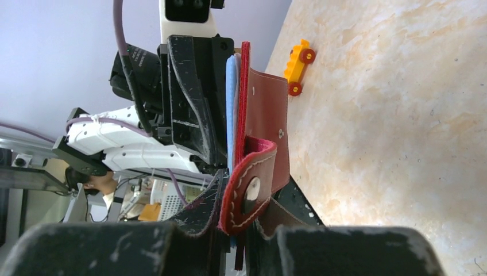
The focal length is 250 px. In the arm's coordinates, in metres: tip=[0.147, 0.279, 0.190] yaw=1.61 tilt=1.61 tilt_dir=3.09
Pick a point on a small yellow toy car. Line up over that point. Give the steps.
Small yellow toy car: at (299, 65)
Spot straight below the gripper: (439, 228)
Offset right in the picture ~ -0.055 m
Offset up in the picture ~ 0.343 m
Picture right, in the arm's axes = (cos(yaw), sin(yaw)) = (cos(1.61), sin(1.61)) = (-0.039, 0.999)
Picture up, in the arm's axes = (-sin(yaw), cos(yaw)) = (-0.999, -0.039)
Move = offset right * picture right + offset up * picture up = -0.055 * (-0.039, 0.999) + 0.343 * (-0.999, -0.039) = (-0.341, -0.068) m
New position = tip + move = (0.147, 0.279) + (-0.341, -0.068) = (-0.194, 0.211) m
Distance to move = sqrt((-0.341)**2 + (-0.068)**2) = 0.348 m
Lined up already (within 0.02 m)? 0.348 >= 0.02, so no
